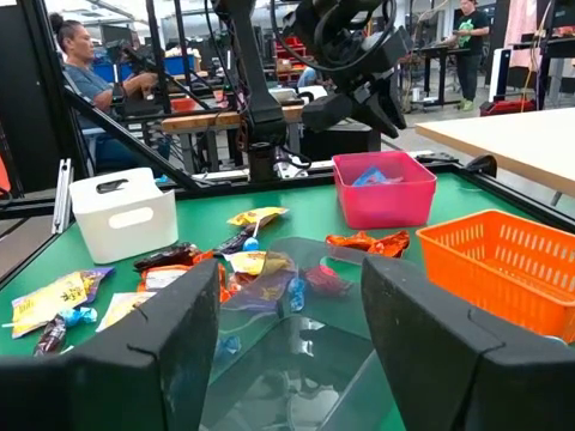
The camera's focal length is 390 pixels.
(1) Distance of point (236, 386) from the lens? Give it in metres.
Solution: Maybe 0.305 m.
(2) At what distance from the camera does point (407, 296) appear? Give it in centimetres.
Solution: That's 8.5 cm.
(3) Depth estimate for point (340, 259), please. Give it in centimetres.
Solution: The camera is 34.1 cm from point (340, 259).
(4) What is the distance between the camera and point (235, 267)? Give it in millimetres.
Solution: Around 434 mm.
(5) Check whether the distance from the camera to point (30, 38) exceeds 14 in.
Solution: Yes.
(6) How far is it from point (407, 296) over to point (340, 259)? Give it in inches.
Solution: Straight line: 10.1 in.
